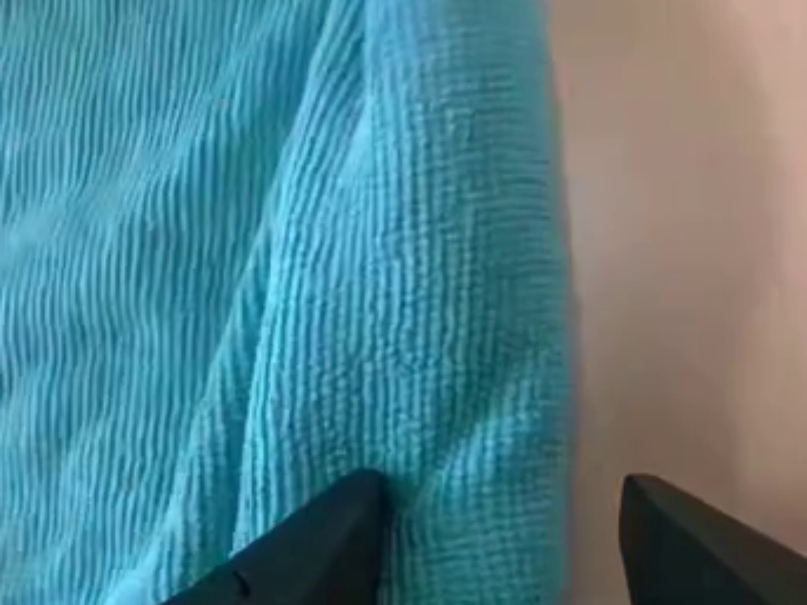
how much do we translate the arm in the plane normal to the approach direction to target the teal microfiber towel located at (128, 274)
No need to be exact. left 70 millimeters, up 25 millimeters
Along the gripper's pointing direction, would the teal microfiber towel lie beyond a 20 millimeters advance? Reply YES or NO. YES
